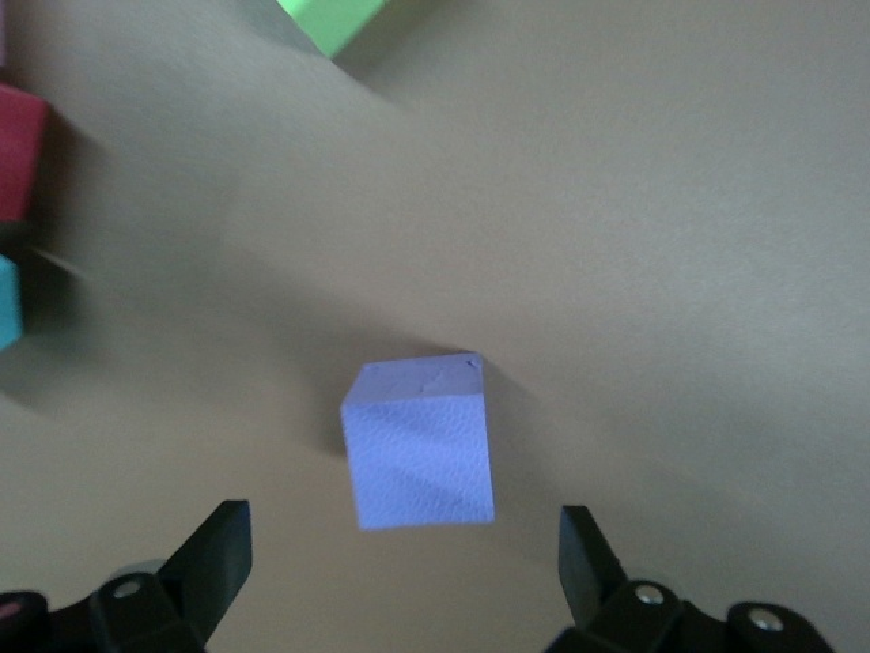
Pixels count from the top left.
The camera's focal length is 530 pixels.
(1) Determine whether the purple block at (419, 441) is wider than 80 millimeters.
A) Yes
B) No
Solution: B
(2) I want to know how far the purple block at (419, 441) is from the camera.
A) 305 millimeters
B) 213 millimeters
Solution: B
